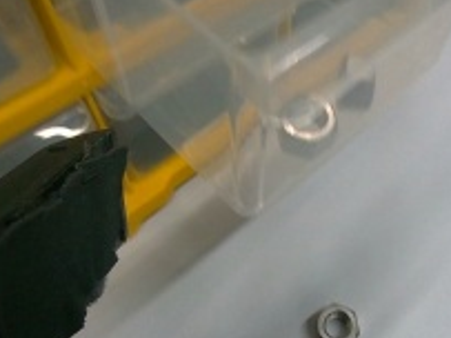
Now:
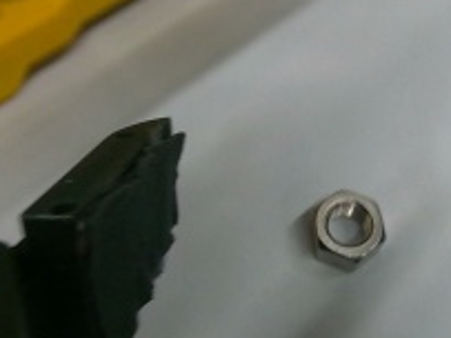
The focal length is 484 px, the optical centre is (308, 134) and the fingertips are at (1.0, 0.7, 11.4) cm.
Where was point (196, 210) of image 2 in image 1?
[238, 320]
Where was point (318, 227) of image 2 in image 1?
[319, 327]
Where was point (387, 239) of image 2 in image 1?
[361, 333]
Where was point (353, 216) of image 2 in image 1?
[340, 319]
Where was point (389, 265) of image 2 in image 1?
out of view
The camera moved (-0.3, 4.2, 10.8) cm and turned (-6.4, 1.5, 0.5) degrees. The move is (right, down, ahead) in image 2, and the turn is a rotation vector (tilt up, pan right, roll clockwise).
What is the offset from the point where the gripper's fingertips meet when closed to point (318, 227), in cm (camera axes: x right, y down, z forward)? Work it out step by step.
Match in image 1: (319, 327)
Lens distortion: small
With the camera's turn undone = (319, 327) rotated by (6.4, -1.5, -0.5) degrees = (308, 267)
Parallax in y = 267 − 227 = 40 px
Pixels from centre = 267 − 134 = 133 px
Depth = (focal length × move down − pixels from centre × move ahead) ÷ parallax = (484 × 4.2 − 133 × 10.8) ÷ 40 = (2032.8 − 1436.4) ÷ 40 = 596.4 ÷ 40 = 14.9 cm
Right of the camera = (x − centre x) × depth ÷ focal length = (318 − 308) × 14.9 ÷ 484 = 0.3 cm
Down from the camera = (y − centre y) × depth ÷ focal length = (227 − 134) × 14.9 ÷ 484 = 2.9 cm
Offset = (right, down, depth) − fingertips = (0.3, 2.9, 14.9) − (1.0, 0.7, 11.4) = (-0.7, 2.2, 3.5) cm
If I closed now, would that point be between the fingertips? no
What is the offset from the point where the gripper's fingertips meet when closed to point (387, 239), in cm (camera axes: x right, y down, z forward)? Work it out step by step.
Match in image 1: (361, 333)
Lens distortion: small
With the camera's turn undone = (361, 333) rotated by (6.4, -1.5, -0.5) degrees = (348, 272)
Parallax in x = 348 − 387 = -39 px
Pixels from centre = 348 − 308 = 40 px
Depth = (focal length × move right − pixels from centre × move ahead) ÷ parallax = (484 × (-0.3) − 40 × 10.8) ÷ (-39) = (-145.2 − 432) ÷ (-39) = -577.2 ÷ (-39) = 14.8 cm
Right of the camera = (x − centre x) × depth ÷ focal length = (387 − 308) × 14.8 ÷ 484 = 2.4 cm
Down from the camera = (y − centre y) × depth ÷ focal length = (239 − 134) × 14.8 ÷ 484 = 3.2 cm
Offset = (right, down, depth) − fingertips = (2.4, 3.2, 14.8) − (1.0, 0.7, 11.4) = (1.4, 2.5, 3.4) cm
If I closed now, would that point be between the fingertips? no
